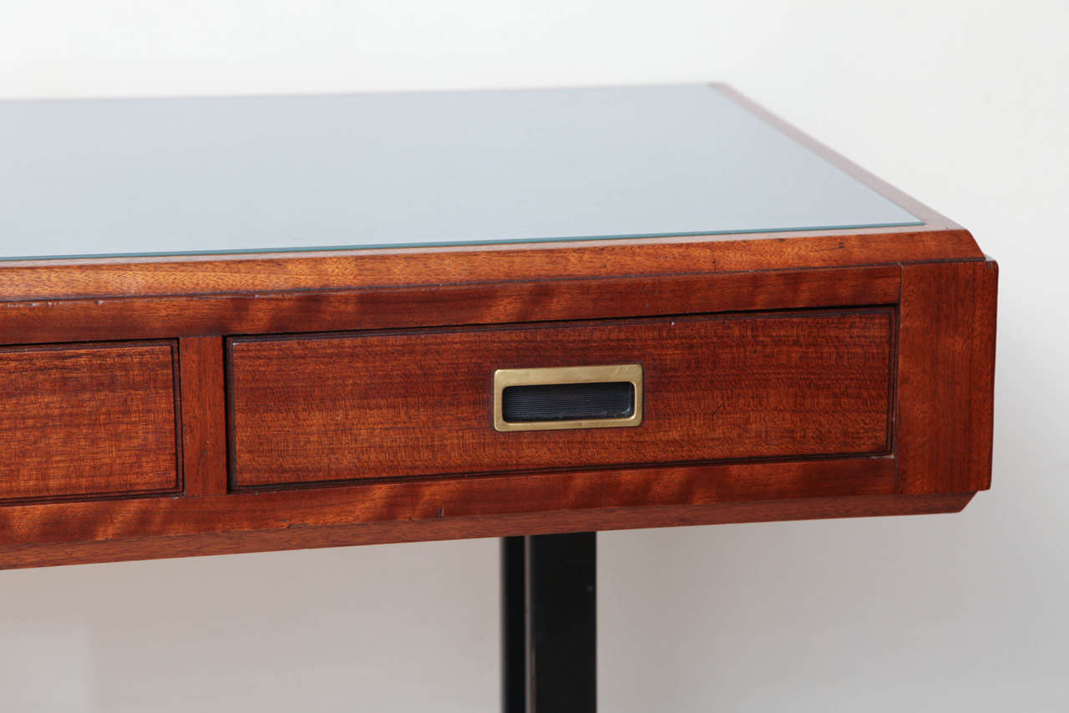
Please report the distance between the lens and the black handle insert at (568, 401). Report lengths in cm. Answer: 128.3 cm
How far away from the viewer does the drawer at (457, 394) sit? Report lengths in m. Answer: 1.267 m
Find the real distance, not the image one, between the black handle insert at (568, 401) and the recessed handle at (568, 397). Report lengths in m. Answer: 0.003 m
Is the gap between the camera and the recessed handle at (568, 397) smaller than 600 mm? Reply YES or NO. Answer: NO
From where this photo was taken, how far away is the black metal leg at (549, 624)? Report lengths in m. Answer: 1.402 m
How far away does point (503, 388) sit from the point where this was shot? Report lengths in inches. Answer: 49.9 in
